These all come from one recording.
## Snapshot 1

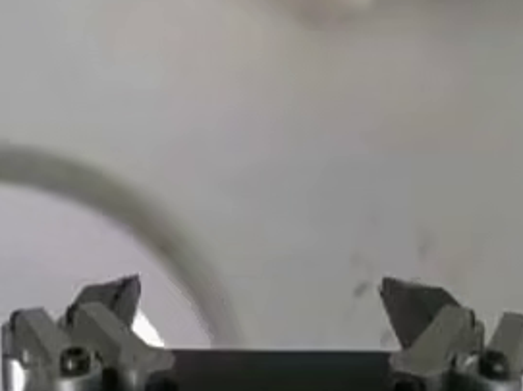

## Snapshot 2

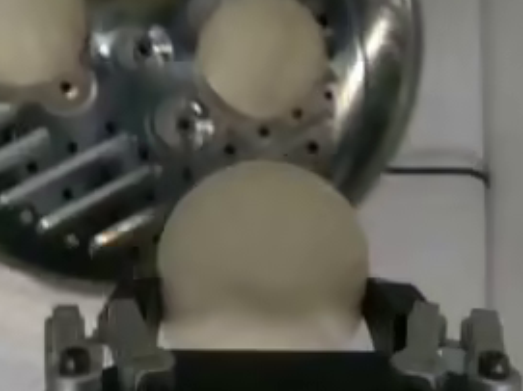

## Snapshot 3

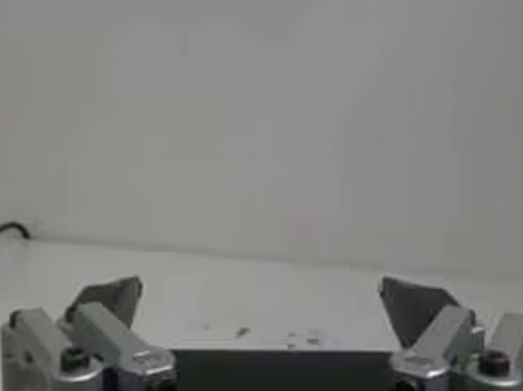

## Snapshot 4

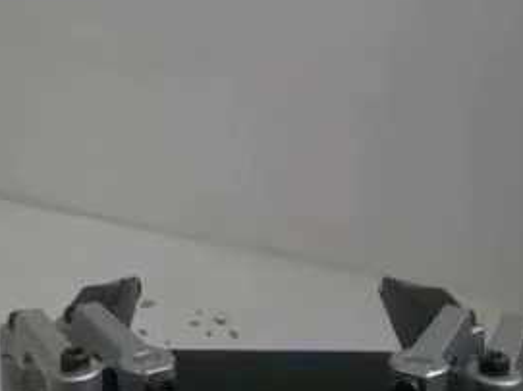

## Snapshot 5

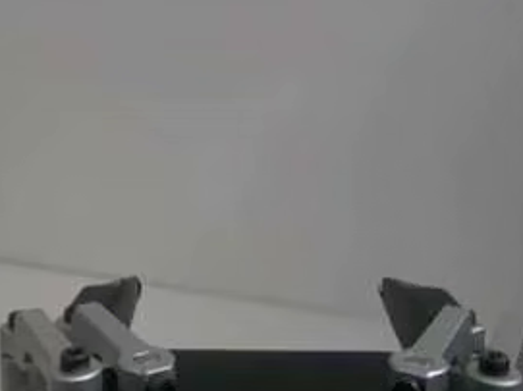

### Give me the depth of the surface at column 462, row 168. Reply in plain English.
Around 58 cm.

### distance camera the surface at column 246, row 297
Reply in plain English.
That's 63 cm.

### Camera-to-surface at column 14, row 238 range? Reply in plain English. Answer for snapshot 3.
The camera is 70 cm from the surface at column 14, row 238.

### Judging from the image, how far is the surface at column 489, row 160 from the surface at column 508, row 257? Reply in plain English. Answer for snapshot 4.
Looks like 9 cm.

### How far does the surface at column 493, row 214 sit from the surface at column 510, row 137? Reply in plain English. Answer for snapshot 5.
roughly 7 cm

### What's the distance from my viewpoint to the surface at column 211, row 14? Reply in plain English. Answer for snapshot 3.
Roughly 60 cm.

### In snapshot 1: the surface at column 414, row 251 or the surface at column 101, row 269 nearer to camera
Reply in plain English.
That's the surface at column 101, row 269.

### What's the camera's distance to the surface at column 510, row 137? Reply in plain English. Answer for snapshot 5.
57 cm.

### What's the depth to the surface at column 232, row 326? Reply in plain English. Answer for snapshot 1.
It's about 45 cm away.

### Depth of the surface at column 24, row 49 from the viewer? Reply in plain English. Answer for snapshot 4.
That's 60 cm.

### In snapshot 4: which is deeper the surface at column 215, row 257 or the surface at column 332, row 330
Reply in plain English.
The surface at column 215, row 257.

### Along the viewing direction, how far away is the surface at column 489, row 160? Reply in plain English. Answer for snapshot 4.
57 cm or so.

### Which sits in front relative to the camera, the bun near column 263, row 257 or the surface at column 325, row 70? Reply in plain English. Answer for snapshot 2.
Closer: the bun near column 263, row 257

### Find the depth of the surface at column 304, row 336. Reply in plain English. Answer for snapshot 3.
Somewhere near 51 cm.

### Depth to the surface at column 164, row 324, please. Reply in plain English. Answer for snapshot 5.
It's roughly 55 cm from the lens.

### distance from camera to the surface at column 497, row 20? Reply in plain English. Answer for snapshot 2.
Roughly 60 cm.

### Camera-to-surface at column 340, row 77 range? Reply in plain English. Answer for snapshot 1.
The depth is 46 cm.

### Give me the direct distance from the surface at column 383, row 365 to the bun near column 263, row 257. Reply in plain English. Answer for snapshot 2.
Somewhere around 6 cm.

